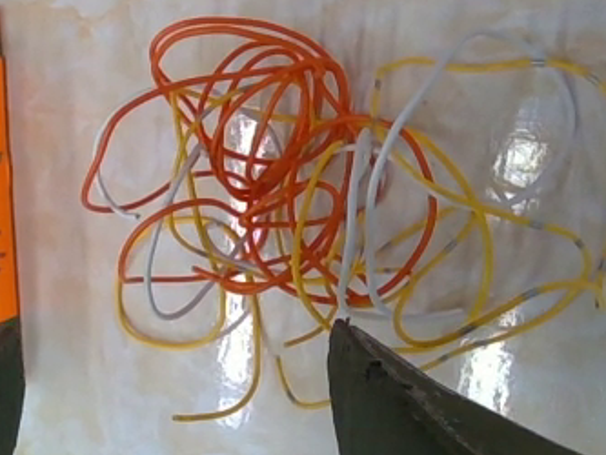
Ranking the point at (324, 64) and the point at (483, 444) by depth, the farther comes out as the point at (324, 64).
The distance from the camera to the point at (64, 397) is 28.5cm.
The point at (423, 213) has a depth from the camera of 20.9cm.
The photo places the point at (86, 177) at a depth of 26.8cm.
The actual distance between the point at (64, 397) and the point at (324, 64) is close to 17.4cm.
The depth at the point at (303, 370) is 23.1cm.
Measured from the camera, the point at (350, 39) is 21.4cm away.
